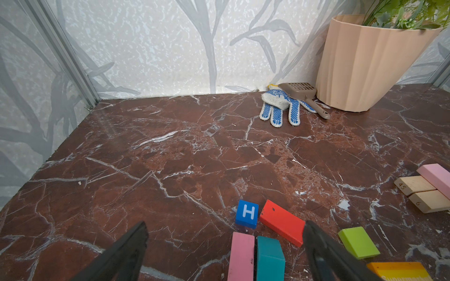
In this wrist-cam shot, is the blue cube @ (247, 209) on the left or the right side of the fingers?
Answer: To line up with the blue cube @ (247, 209), the gripper must shift right.
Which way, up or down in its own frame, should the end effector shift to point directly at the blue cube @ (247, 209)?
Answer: In gripper coordinates, pointing straight at the blue cube @ (247, 209) requires the gripper to move down.
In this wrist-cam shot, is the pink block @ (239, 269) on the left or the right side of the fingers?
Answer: To line up with the pink block @ (239, 269), the gripper must shift right.
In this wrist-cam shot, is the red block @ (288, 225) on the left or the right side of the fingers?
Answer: To line up with the red block @ (288, 225), the gripper must shift right.
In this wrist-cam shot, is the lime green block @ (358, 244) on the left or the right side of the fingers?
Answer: To line up with the lime green block @ (358, 244), the gripper must shift right.
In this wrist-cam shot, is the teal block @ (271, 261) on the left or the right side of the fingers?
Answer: To line up with the teal block @ (271, 261), the gripper must shift right.
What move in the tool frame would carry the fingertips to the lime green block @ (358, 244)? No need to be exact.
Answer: In the end effector's own frame, reaching the lime green block @ (358, 244) takes a move of 17 cm right, 11 cm down and 6 cm forward.
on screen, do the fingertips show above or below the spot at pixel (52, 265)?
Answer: In the picture, the fingertips are above the spot at pixel (52, 265).
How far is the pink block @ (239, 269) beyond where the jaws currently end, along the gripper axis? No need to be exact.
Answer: The remaining forward travel before the fingers are even with the pink block @ (239, 269) is 4 cm.
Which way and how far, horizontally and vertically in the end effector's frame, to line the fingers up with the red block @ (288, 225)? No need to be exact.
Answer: The sideways and vertical offset from the gripper's axis to the red block @ (288, 225) is 9 cm right and 11 cm down.
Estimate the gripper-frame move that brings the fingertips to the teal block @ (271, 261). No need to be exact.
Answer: The fingertips will meet the teal block @ (271, 261) after a gripper-frame move of 5 cm right, 11 cm down and 4 cm forward.
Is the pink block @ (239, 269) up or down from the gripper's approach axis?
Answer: In gripper coordinates, the vertical direction toward the pink block @ (239, 269) is down.
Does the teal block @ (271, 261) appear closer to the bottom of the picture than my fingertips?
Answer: Yes.
